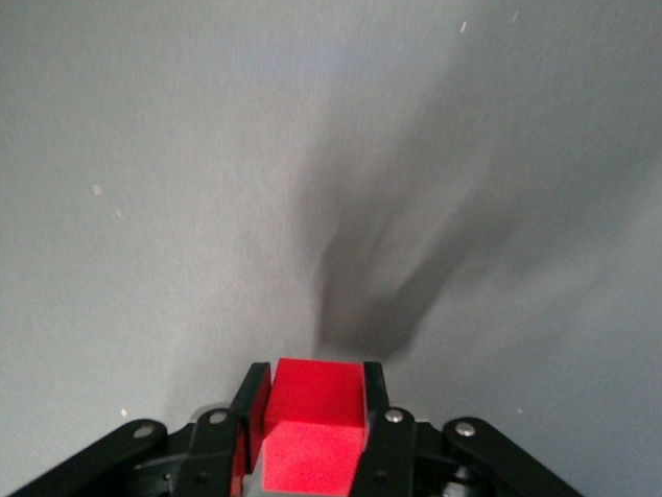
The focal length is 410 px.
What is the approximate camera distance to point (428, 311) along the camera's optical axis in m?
0.187

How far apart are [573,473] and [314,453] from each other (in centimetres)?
16.5

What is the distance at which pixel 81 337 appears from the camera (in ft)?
0.688

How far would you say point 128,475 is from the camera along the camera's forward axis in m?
0.100

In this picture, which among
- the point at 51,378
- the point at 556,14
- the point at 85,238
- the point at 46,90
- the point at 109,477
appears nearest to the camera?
the point at 109,477

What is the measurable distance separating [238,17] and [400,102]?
6.9 centimetres

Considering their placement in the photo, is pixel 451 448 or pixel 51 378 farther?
pixel 51 378

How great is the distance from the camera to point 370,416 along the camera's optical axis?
0.122 meters

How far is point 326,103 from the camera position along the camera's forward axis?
0.158 metres

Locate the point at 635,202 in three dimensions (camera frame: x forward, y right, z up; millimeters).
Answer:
(160, 123, 19)

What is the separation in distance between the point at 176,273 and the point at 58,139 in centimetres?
7.6

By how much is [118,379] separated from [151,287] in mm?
63

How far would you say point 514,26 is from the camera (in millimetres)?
143

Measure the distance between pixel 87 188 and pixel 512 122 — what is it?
7.16 inches

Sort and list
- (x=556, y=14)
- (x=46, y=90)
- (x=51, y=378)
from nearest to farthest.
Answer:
(x=556, y=14), (x=46, y=90), (x=51, y=378)

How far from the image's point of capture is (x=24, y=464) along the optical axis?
0.247 m

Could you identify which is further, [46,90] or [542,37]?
[46,90]

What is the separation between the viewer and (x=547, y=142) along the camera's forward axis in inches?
6.14

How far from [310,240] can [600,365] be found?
14.9cm

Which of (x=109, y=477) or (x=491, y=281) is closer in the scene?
(x=109, y=477)

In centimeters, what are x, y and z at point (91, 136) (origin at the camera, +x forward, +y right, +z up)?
(17.1, -10.2, 4.8)

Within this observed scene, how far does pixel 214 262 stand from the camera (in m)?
0.188

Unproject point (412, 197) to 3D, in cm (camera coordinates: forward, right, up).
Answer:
(16.9, 3.4, 2.1)
